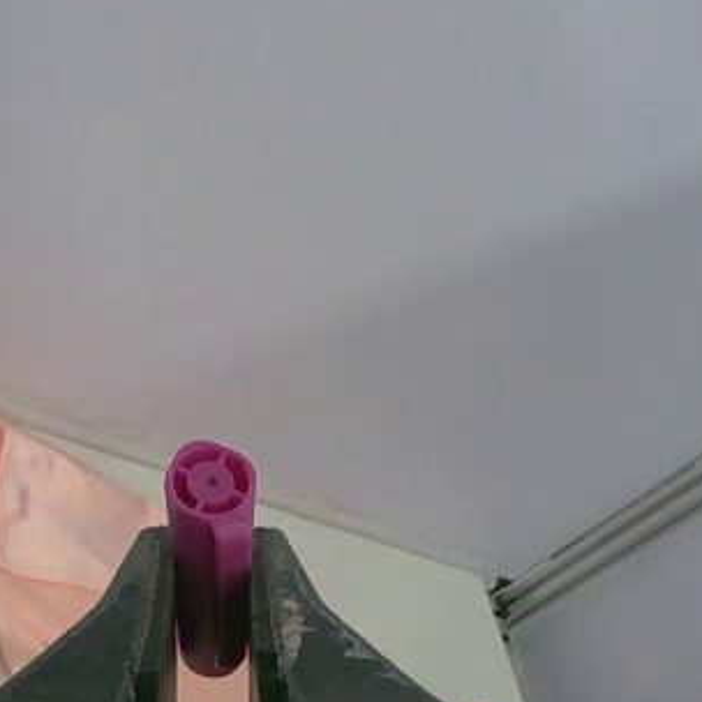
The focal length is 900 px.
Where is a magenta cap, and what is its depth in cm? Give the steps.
Location: (211, 481)
Endpoints: (174, 558), (250, 558)
Size in pixels = 250 - 174 = 76 px
Physical size ≈ 1.1 cm
Depth = focal length · physical size / size in pixels = 900 · 1.1 / 76 = 13.0 cm
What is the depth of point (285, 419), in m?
0.74
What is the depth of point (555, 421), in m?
0.78
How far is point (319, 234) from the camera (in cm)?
60.3
